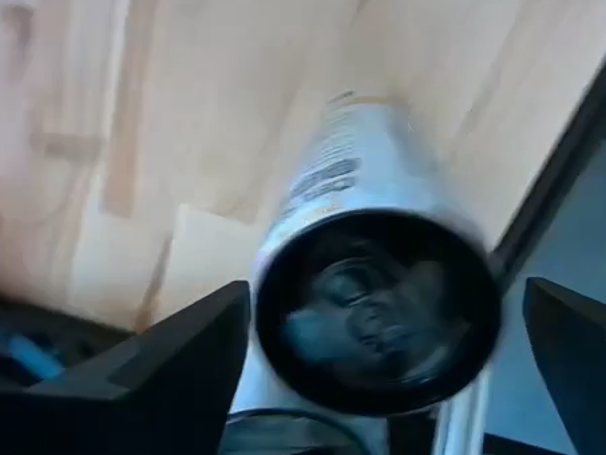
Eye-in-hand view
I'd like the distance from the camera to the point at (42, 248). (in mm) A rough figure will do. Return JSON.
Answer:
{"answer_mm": 284}
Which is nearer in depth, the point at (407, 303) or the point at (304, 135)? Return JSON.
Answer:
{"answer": "point at (407, 303)"}
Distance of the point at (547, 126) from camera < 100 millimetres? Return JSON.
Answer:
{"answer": false}
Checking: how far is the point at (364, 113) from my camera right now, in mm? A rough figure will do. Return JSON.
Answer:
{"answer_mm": 176}
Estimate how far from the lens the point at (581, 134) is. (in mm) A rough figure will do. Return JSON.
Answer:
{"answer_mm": 234}
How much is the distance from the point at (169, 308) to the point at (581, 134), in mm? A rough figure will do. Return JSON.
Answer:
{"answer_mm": 278}
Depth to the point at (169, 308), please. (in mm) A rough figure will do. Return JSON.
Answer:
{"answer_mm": 298}
